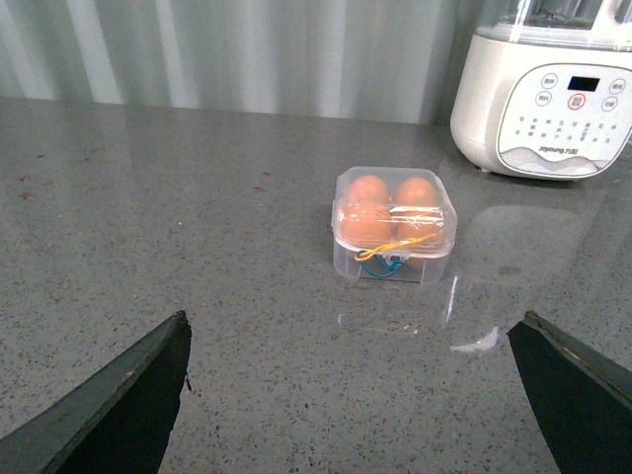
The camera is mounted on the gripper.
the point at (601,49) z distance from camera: 42.5 cm
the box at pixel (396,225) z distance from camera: 30.7 cm
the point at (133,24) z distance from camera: 70.4 cm
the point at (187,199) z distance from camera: 44.1 cm
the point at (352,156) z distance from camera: 58.2 cm
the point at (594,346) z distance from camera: 27.8 cm
